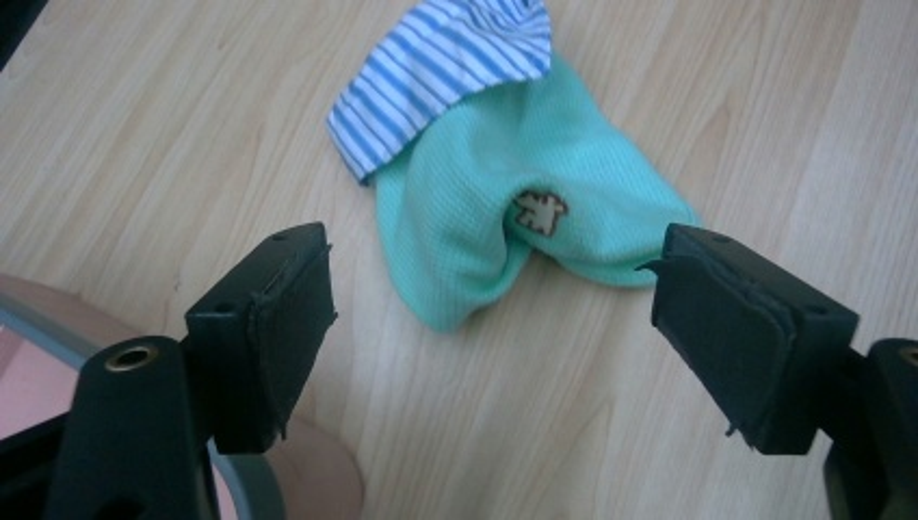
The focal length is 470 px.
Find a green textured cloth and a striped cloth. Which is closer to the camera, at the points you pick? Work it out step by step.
Green textured cloth: at (520, 178), depth ≈ 15.9 cm
Striped cloth: at (460, 48), depth ≈ 21.4 cm
Comparison: 15.9 < 21.4
Closer to the camera: green textured cloth
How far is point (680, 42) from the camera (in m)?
0.228
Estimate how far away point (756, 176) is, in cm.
20.4
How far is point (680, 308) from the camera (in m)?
0.095
